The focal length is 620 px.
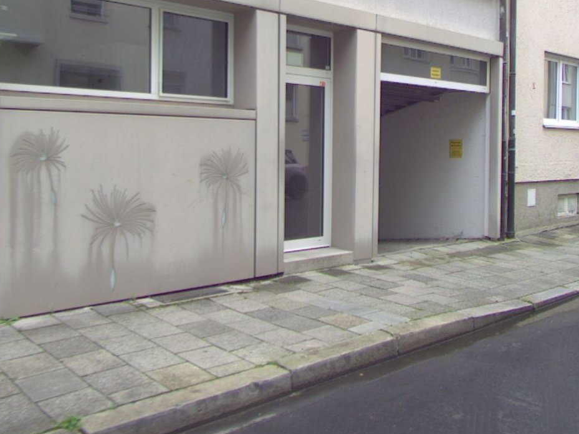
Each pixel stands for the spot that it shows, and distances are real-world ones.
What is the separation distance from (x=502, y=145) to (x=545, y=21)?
2796 mm

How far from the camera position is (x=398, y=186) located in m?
11.7

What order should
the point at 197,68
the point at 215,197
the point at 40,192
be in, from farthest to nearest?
the point at 197,68, the point at 215,197, the point at 40,192

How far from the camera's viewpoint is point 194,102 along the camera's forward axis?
6491 mm

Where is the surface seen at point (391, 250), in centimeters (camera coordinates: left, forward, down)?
(-144, 901, 45)

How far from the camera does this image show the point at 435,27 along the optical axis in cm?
864

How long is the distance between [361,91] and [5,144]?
439 cm

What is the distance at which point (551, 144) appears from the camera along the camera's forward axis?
11.5 metres

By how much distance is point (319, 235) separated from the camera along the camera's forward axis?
7995 mm

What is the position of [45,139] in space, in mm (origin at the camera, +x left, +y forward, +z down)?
(2041, 5023, -621)

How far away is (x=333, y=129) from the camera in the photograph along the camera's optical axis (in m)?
8.02

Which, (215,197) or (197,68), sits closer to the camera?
(215,197)

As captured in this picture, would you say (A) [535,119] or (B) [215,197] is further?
(A) [535,119]

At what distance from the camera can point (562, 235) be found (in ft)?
36.6

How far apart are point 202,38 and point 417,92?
4061 millimetres

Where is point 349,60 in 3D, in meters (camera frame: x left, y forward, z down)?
(-0.76, 7.74, -1.90)

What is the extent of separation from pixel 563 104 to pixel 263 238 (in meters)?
7.90

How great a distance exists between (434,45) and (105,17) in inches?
197

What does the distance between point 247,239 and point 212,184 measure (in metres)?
0.74

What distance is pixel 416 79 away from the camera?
8.67m

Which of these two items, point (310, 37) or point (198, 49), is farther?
point (310, 37)

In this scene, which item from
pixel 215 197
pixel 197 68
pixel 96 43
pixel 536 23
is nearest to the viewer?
pixel 215 197

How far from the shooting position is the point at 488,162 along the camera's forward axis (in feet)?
33.8
